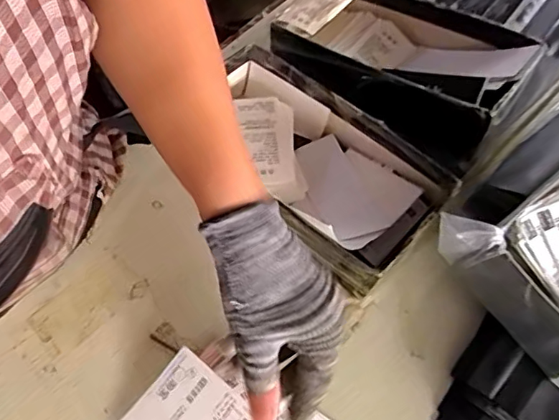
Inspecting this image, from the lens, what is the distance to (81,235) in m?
0.38

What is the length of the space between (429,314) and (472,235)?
0.08 m

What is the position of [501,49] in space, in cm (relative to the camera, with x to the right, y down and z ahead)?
(18.2, -13.3, 46.5)

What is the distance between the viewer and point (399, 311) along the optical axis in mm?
409

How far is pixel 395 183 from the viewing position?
43.7cm

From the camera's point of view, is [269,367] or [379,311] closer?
[269,367]

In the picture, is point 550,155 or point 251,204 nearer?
point 251,204

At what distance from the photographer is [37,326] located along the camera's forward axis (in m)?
0.36

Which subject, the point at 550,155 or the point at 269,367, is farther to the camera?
the point at 550,155

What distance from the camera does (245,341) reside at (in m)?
0.28

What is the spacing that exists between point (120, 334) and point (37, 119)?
7.51 inches

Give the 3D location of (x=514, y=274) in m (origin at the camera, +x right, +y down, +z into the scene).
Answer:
(0.147, 0.042, 0.346)

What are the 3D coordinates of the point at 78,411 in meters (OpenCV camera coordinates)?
(-0.143, 0.143, 0.338)

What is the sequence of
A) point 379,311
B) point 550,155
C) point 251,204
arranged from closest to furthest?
point 251,204 → point 379,311 → point 550,155

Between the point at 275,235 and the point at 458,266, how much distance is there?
6.44 inches

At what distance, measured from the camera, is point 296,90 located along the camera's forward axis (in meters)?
0.45

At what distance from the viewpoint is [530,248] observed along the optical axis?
0.36 m

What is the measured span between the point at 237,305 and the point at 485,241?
0.574ft

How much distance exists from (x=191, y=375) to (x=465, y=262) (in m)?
0.21

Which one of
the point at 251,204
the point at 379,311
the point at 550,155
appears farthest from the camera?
the point at 550,155

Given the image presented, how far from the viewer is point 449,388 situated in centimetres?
37.7

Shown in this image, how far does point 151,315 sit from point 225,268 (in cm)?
13.0

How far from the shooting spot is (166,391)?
346 millimetres
